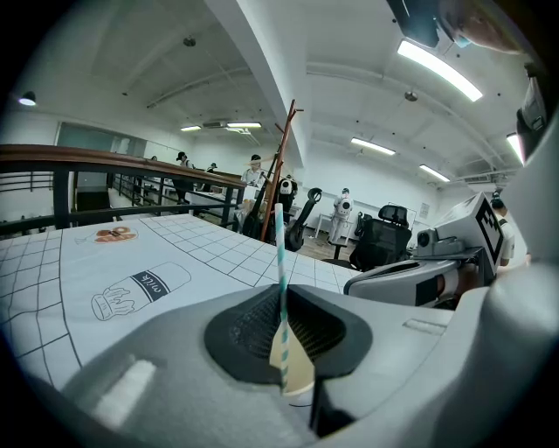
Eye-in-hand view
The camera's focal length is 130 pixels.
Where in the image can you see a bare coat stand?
x=279, y=157
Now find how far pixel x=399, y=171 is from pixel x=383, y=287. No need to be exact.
5.7 metres
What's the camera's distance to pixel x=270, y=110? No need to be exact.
3.1 metres
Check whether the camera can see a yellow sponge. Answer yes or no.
no
